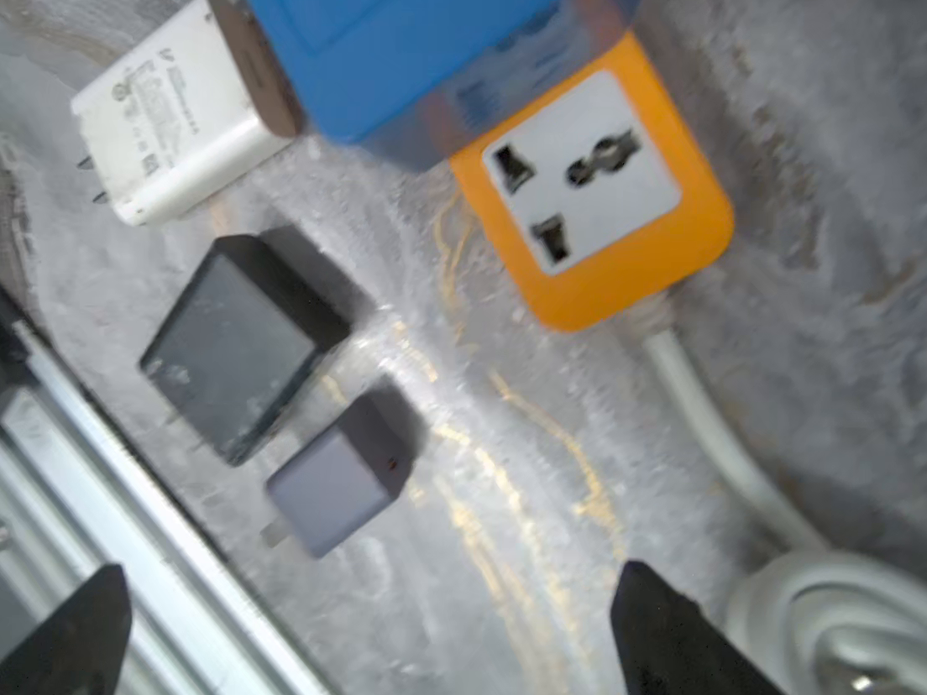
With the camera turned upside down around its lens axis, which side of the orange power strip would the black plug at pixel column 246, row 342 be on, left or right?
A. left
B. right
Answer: B. right
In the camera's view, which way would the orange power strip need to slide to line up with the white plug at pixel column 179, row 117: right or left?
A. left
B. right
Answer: A. left
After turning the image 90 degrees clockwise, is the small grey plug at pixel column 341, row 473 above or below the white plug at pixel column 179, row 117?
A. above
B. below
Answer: B. below
